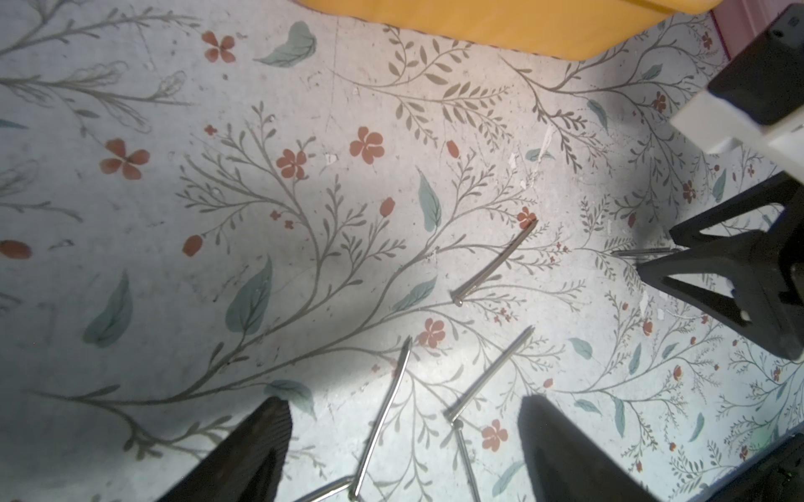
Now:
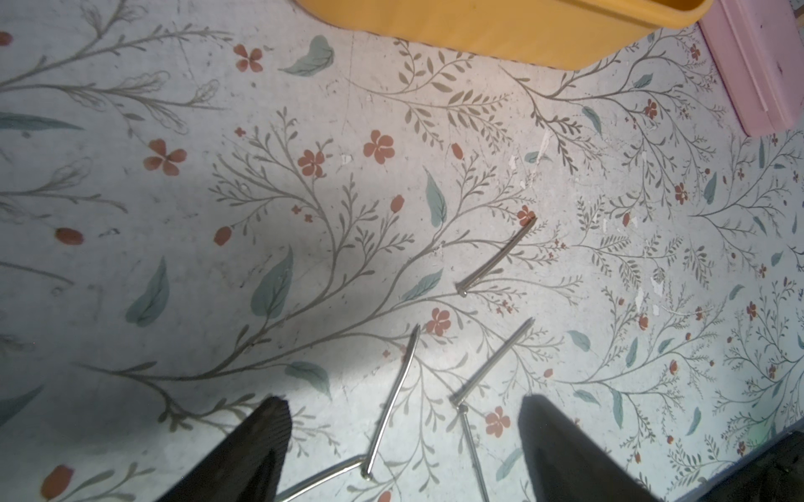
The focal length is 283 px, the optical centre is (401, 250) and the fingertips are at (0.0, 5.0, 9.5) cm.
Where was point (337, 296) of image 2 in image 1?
[321, 309]
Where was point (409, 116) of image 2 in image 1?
[400, 111]
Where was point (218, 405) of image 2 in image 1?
[191, 430]
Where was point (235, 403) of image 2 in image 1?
[209, 427]
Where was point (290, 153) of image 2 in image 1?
[268, 153]
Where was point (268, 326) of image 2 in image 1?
[245, 343]
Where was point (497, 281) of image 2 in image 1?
[495, 288]
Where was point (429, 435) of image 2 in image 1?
[421, 452]
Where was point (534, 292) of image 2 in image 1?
[534, 299]
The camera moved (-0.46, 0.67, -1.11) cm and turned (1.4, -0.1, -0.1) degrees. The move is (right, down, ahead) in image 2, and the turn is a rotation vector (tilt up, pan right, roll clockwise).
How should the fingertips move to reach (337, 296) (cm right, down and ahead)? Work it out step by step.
Match in image 1: (321, 309)
Lens distortion: small
Corrected for the turn = (321, 309) rotated by (-1.4, 0.1, 0.1) degrees = (321, 316)
Shift in y = 316 - 296 = 20 px
Pixels from centre = 316 - 250 = 66 px
Depth = (focal length * move down - pixels from centre * move ahead) / shift = (283 * 0.67 - 66 * (-1.11)) / 20 = (189.61 - (-73.26)) / 20 = 262.87 / 20 = 13.1 cm
Right of the camera = (x - centre x) * depth / focal length = (337 - 401) * 13.1 / 283 = -3.0 cm
Down from the camera = (y - centre y) * depth / focal length = (296 - 250) * 13.1 / 283 = 2.1 cm
Offset = (right, down, depth) - fingertips = (-3.0, 2.1, 13.1) - (0.0, 5.0, 9.5) = (-3.0, -2.9, 3.6) cm
Between the fingers? no
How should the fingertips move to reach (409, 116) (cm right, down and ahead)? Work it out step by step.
Match in image 1: (400, 111)
Lens distortion: small
Corrected for the turn = (400, 111) rotated by (-1.4, 0.1, 0.1) degrees = (401, 119)
Shift in x = 401 - 409 = -8 px, too small to triangulate
Estimated depth ≈ 15.4 cm
Right of the camera ≈ 0.4 cm
Down from the camera ≈ -6.9 cm
Offset = (right, down, depth) - fingertips = (0.4, -6.9, 15.4) - (0.0, 5.0, 9.5) = (0.4, -11.9, 5.9) cm
Between the fingers? no
